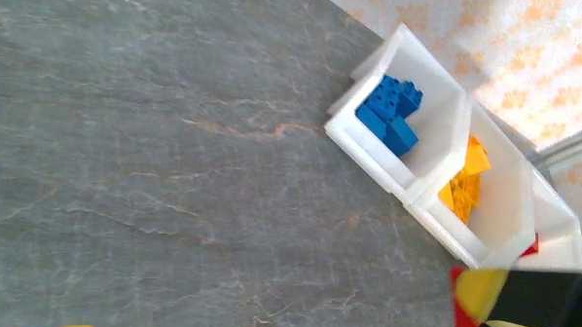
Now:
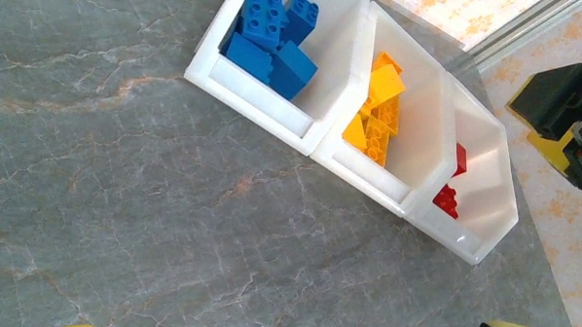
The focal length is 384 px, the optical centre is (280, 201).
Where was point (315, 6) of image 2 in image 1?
[421, 93]
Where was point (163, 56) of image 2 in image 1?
[306, 112]
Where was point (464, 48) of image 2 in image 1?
[537, 149]
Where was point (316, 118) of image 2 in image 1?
[419, 176]
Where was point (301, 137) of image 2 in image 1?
[405, 189]
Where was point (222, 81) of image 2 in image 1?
[352, 135]
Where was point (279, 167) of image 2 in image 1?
[380, 212]
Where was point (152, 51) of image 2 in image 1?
[298, 106]
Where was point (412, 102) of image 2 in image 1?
[492, 182]
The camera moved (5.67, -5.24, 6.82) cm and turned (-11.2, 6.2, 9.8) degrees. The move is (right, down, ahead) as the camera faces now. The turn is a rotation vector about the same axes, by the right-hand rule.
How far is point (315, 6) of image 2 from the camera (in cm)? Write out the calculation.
Match in image 1: (421, 93)
Lens distortion: small
Without the rotation = (421, 93) rotated by (11.2, -6.2, -9.8) degrees = (357, -9)
Disparity in x = 357 - 315 = 42 px
Pixels from centre = 357 - 280 = 77 px
Depth = (focal length * move right - pixels from centre * move ahead) / disparity = (384 * 5.67 - 77 * 6.82) / 42 = (2177.28 - 525.14) / 42 = 1652.14 / 42 = 39.3 cm
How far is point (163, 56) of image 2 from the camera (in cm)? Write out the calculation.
Match in image 1: (306, 112)
Lens distortion: small
Without the rotation = (306, 112) rotated by (11.2, -6.2, -9.8) degrees = (241, 28)
Disparity in x = 241 - 163 = 78 px
Pixels from centre = 241 - 280 = -39 px
Depth = (focal length * move right - pixels from centre * move ahead) / disparity = (384 * 5.67 - (-39) * 6.82) / 78 = (2177.28 - (-265.98)) / 78 = 2443.26 / 78 = 31.3 cm
